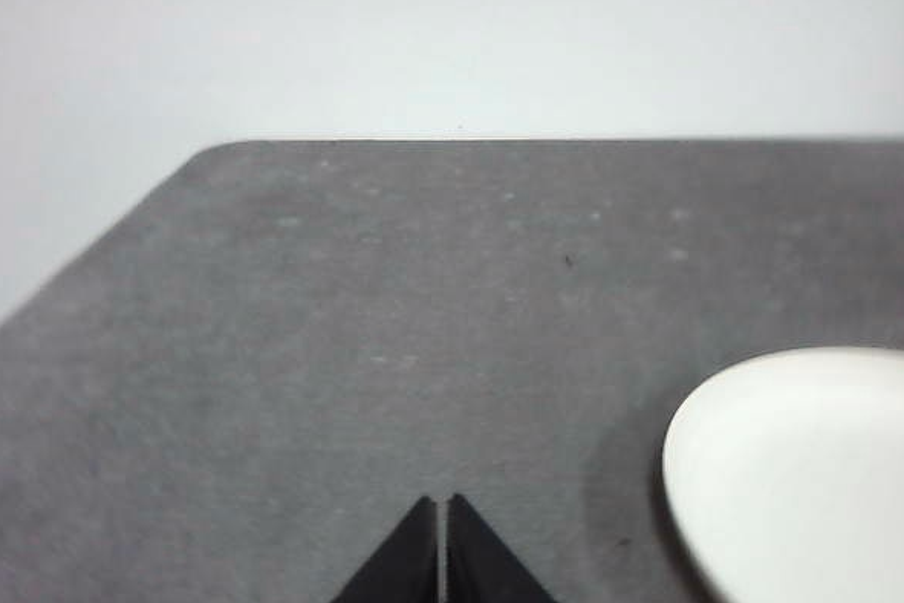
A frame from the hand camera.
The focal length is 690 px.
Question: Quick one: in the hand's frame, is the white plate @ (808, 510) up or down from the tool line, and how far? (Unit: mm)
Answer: down by 87mm

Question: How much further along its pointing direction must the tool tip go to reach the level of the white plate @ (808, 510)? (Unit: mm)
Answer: 135mm

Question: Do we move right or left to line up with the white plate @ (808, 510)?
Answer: right

